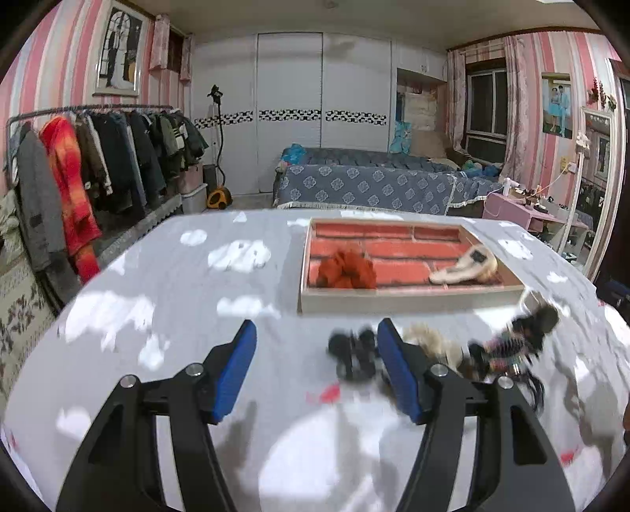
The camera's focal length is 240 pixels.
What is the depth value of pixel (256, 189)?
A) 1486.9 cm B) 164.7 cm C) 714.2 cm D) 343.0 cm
D)
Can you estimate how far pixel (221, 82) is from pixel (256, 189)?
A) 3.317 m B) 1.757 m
B)
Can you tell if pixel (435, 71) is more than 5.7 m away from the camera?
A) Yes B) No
B)
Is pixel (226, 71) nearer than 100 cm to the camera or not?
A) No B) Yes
A)
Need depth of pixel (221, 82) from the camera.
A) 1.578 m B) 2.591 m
B)
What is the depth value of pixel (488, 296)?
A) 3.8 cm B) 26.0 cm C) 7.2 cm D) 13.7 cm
B)
